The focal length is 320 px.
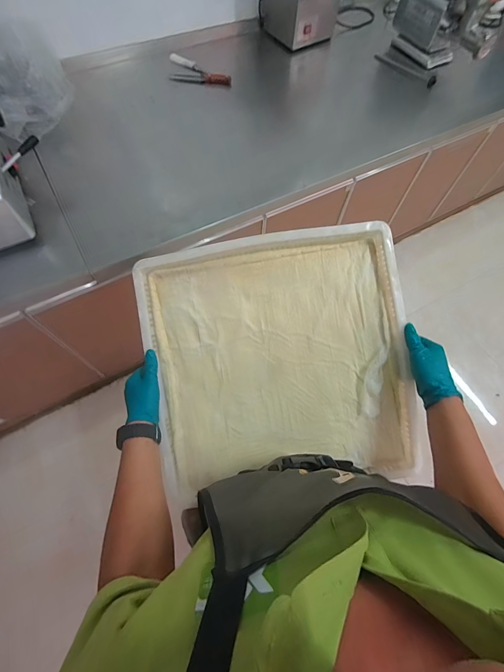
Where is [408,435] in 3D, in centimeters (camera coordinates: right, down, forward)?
(29.2, 18.5, 59.7)

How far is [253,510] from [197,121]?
1.621 metres

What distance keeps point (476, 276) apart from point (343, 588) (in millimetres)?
2028

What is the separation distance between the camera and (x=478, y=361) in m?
1.673

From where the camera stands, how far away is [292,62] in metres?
1.419

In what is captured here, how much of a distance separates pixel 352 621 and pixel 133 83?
1.762 m

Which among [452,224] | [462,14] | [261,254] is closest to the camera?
[261,254]

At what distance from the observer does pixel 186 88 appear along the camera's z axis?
4.701ft

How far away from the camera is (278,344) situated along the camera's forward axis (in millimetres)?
626

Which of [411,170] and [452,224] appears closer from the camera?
[411,170]

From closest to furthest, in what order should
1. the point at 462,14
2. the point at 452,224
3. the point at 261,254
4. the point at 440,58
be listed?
the point at 261,254
the point at 462,14
the point at 440,58
the point at 452,224

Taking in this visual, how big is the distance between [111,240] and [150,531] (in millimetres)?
870

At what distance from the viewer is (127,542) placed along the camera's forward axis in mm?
406

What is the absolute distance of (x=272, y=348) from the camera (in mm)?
627

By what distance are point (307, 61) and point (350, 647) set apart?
1.899 metres

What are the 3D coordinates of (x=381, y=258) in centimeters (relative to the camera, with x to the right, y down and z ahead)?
(23.9, -14.4, 59.4)

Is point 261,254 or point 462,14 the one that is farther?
point 462,14

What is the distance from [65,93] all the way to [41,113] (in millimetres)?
167

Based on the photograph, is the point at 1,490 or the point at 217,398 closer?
the point at 217,398

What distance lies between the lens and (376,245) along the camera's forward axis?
59.7 centimetres

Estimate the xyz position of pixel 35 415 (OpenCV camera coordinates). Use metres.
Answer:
(-0.980, 0.359, 1.454)

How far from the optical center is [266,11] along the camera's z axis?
1343 millimetres

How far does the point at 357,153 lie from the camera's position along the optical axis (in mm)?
1564
